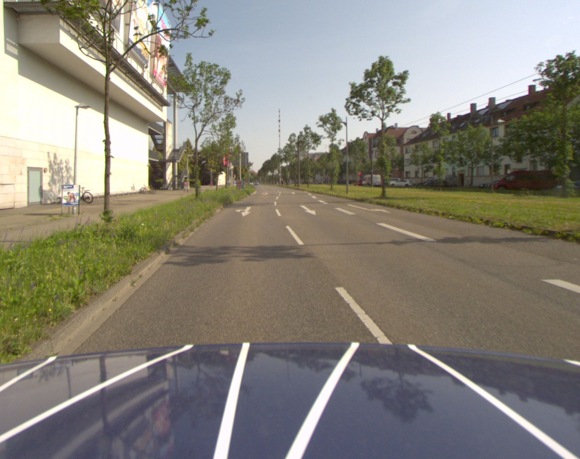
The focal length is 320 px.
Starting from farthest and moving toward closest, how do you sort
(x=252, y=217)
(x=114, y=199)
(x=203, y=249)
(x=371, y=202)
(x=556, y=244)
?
(x=114, y=199) → (x=371, y=202) → (x=252, y=217) → (x=556, y=244) → (x=203, y=249)

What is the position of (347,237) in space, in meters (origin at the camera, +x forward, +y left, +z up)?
(9.55, -1.54, -0.18)

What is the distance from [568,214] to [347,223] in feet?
28.7

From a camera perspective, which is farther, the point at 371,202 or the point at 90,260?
the point at 371,202

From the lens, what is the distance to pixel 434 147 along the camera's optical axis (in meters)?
73.6

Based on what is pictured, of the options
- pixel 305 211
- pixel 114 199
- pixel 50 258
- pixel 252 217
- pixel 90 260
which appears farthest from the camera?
pixel 114 199

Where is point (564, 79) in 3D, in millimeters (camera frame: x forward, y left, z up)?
(20255, -15912, 8874)

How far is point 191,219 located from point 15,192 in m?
11.4

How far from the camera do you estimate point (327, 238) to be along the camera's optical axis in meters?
9.27

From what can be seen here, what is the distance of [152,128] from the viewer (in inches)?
1507

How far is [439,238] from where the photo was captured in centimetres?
940

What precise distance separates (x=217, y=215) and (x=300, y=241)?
7.21m

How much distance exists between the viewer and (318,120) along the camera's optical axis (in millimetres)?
32306

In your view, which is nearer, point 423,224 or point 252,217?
point 423,224

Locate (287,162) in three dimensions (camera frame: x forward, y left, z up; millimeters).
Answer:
(73692, 1101, 15402)

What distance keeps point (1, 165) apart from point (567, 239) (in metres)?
20.9

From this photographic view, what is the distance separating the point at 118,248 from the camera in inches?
255

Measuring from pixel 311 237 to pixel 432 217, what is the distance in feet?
20.5

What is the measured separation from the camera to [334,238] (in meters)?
9.40

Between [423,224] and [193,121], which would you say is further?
[193,121]

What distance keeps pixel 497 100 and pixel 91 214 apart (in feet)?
228

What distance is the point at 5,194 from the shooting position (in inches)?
545

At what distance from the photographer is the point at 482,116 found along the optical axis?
61703 mm
